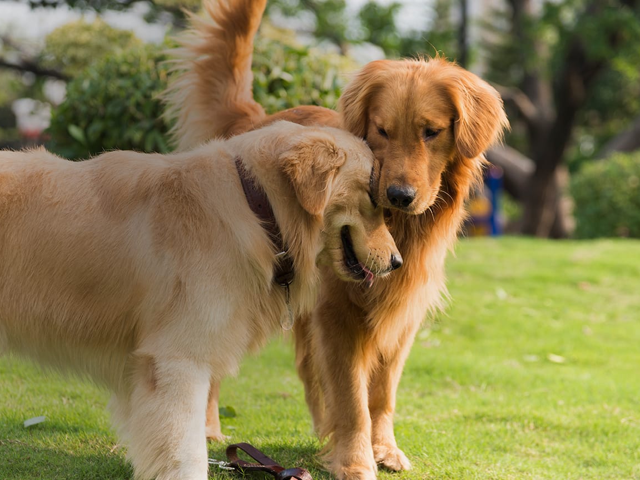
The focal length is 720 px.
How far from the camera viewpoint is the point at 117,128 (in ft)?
21.0

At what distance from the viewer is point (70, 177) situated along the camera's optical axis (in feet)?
10.5

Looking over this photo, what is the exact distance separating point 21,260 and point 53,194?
0.31 meters

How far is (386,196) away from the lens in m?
3.21

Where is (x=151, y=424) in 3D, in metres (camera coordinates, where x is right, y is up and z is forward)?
(-0.70, -0.76, 2.96)

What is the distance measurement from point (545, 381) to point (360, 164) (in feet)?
11.2

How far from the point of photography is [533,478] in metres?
3.84

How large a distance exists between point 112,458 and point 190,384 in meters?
1.02

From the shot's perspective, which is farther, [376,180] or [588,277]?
[588,277]

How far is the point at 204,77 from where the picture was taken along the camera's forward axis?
4.69 meters

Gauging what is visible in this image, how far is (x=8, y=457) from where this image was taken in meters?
3.52

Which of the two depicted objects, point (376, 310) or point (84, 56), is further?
point (84, 56)

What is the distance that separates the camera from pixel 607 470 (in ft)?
13.4

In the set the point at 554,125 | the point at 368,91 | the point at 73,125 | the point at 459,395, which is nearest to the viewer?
the point at 368,91

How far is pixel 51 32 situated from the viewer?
1086cm

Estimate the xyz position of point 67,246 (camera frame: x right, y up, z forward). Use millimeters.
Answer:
(-1098, -27, 3103)

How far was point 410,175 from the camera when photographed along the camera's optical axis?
3246 mm

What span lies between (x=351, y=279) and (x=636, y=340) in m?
4.88

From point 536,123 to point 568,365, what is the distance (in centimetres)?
1292

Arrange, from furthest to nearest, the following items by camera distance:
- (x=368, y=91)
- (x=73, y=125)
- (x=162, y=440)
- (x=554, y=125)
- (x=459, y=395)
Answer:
(x=554, y=125) → (x=73, y=125) → (x=459, y=395) → (x=368, y=91) → (x=162, y=440)

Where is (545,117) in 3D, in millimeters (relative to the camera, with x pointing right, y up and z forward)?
(5739, 3118, 18454)

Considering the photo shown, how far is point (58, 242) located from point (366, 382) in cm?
172
